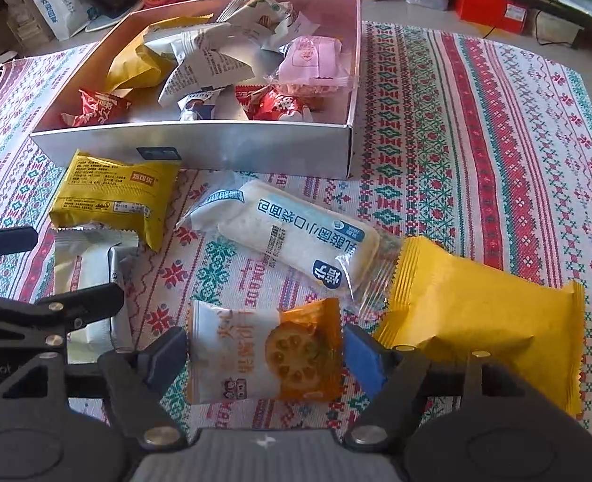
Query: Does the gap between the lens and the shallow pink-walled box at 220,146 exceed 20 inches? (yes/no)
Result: no
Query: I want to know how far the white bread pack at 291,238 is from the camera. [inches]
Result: about 7.1 inches
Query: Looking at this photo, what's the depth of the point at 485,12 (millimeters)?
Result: about 821 millimeters
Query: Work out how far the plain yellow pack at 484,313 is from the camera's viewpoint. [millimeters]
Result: about 130 millimeters
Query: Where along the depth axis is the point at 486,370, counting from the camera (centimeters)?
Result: about 7.9 centimeters
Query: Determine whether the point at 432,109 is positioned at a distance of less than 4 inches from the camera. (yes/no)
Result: no
